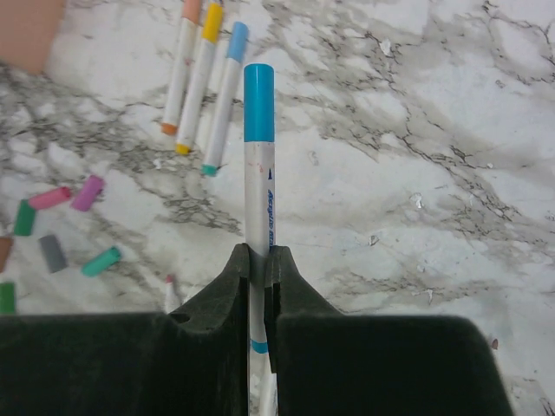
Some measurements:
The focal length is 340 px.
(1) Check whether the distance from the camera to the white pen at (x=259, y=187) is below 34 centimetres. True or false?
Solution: True
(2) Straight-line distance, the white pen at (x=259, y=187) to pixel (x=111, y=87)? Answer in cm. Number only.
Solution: 22.2
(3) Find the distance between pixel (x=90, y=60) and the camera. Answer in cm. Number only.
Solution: 28.9
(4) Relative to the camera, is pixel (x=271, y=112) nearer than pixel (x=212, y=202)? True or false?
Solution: True
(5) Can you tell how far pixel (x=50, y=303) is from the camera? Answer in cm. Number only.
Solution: 28.9
